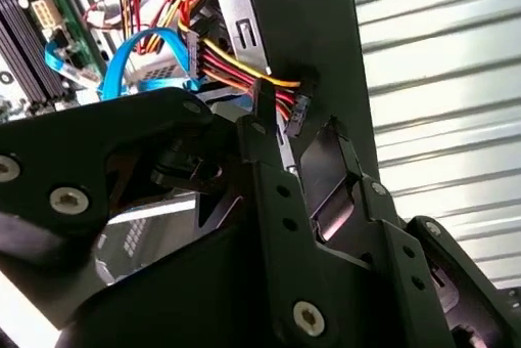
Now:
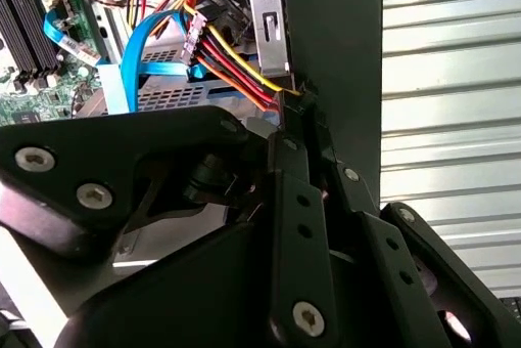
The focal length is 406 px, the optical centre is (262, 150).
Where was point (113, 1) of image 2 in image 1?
[110, 24]
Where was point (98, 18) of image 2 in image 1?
[98, 43]
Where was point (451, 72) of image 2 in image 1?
[454, 55]
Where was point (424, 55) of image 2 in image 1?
[426, 41]
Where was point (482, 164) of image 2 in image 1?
[499, 146]
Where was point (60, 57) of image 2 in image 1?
[66, 85]
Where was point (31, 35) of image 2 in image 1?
[36, 66]
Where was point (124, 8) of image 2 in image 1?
[121, 30]
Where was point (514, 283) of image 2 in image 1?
out of view
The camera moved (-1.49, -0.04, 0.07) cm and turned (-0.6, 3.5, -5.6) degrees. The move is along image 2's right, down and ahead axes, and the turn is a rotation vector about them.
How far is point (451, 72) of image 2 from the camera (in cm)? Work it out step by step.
Same point in image 1: (454, 55)
Lens distortion: small
Without the rotation = (454, 55) rotated by (0.6, -3.5, 5.6) degrees = (433, 71)
Parallax in x = 433 - 451 = -18 px
Pixels from centre = 433 - 262 = 171 px
Depth = (focal length × move right - pixels from centre × move ahead) / parallax = (406 × (-1.49) - 171 × 0.07) / (-18) = (-604.94 - 11.97) / (-18) = -616.91 / (-18) = 34.3 cm
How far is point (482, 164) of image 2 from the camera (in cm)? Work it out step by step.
Same point in image 1: (499, 146)
Lens distortion: small
Without the rotation = (499, 146) rotated by (0.6, -3.5, 5.6) degrees = (466, 163)
Parallax in x = 466 - 482 = -16 px
Pixels from centre = 466 - 262 = 204 px
Depth = (focal length × move right - pixels from centre × move ahead) / parallax = (406 × (-1.49) - 204 × 0.07) / (-16) = (-604.94 - 14.28) / (-16) = -619.22 / (-16) = 38.7 cm
